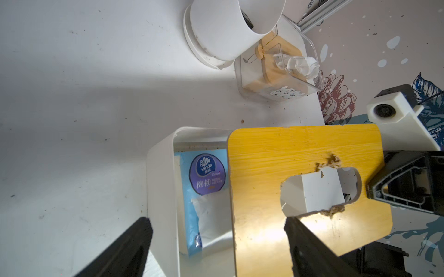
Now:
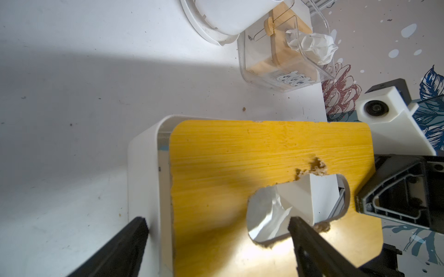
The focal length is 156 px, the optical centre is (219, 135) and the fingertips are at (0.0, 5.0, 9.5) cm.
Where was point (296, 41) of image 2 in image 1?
[283, 63]
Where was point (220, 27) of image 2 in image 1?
[218, 55]
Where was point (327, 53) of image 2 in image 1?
[309, 71]
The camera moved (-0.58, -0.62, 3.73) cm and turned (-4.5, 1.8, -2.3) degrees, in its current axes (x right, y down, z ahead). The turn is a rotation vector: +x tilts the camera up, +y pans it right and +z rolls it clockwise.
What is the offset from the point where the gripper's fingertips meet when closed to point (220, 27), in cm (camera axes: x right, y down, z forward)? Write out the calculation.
In image 1: (218, 55)
Lens distortion: small
Corrected for the turn = (218, 55) rotated by (4.5, -1.8, 2.3) degrees = (217, 39)
Parallax in y = 39 - 27 = 12 px
Pixels from centre = 39 - 135 = -96 px
Depth = (focal length × move down - pixels from centre × move ahead) / parallax = (156 × (-0.62) - (-96) × 3.73) / 12 = (-96.72 - (-358.08)) / 12 = 261.36 / 12 = 21.8 cm
Right of the camera ≈ 0.1 cm
Down from the camera ≈ -14.2 cm
Offset = (right, down, depth) - fingertips = (0.1, -14.2, 21.8) - (0.0, 5.0, 9.5) = (0.1, -19.2, 12.3) cm
If I closed now, would that point be between the fingertips? no
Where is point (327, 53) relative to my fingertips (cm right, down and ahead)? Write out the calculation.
In image 1: (309, 71)
Lens distortion: small
Corrected for the turn = (309, 71) rotated by (4.5, -1.8, 2.3) degrees = (308, 61)
Parallax in x = 308 - 327 = -19 px
Pixels from centre = 308 - 219 = 89 px
Depth = (focal length × move right - pixels from centre × move ahead) / parallax = (156 × (-0.58) - 89 × 3.73) / (-19) = (-90.48 - 331.97) / (-19) = -422.45 / (-19) = 22.2 cm
Right of the camera ≈ 15.5 cm
Down from the camera ≈ -10.9 cm
Offset = (right, down, depth) - fingertips = (15.5, -10.9, 22.2) - (0.0, 5.0, 9.5) = (15.5, -15.9, 12.7) cm
If I closed now, would that point be between the fingertips? no
